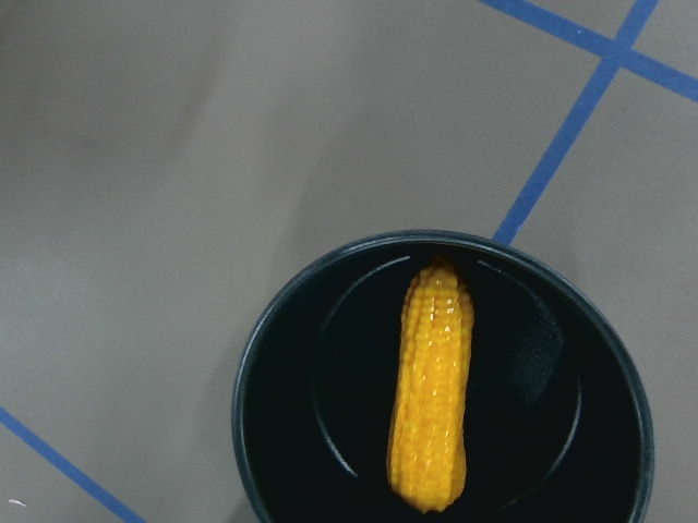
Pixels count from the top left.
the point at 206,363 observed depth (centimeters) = 32.8
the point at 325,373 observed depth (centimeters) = 30.1
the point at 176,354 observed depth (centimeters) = 33.3
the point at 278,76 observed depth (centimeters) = 30.8
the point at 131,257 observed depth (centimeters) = 33.8
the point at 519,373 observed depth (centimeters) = 27.6
